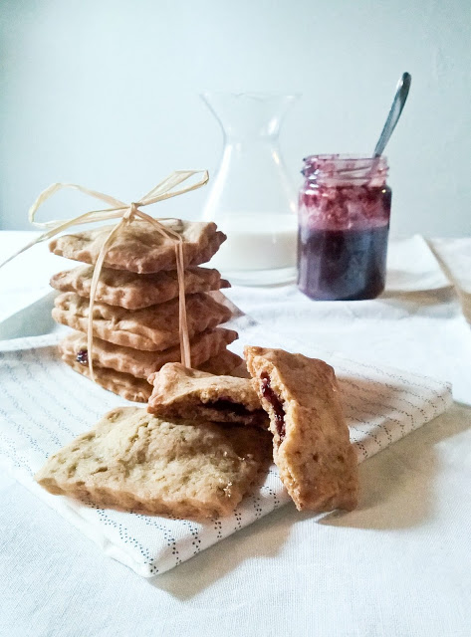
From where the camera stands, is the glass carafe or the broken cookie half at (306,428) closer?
The broken cookie half.
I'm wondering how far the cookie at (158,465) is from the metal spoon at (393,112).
Approximately 12.5 inches.
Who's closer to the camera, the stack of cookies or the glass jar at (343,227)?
The stack of cookies.
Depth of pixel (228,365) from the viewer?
Approximately 21.1 inches.
